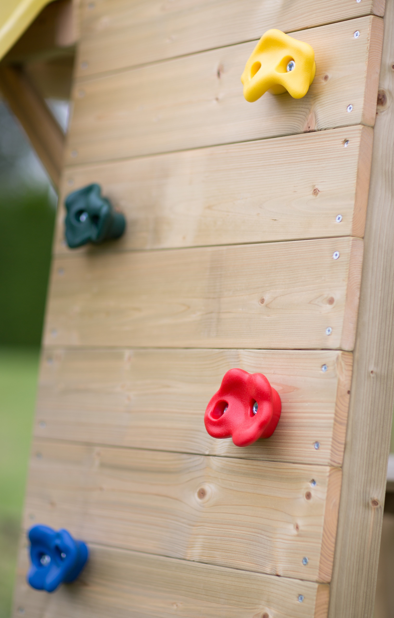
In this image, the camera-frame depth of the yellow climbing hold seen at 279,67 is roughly 4 feet.
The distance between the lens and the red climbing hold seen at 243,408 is 4 feet.
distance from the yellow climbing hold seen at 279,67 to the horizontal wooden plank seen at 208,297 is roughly 1 foot
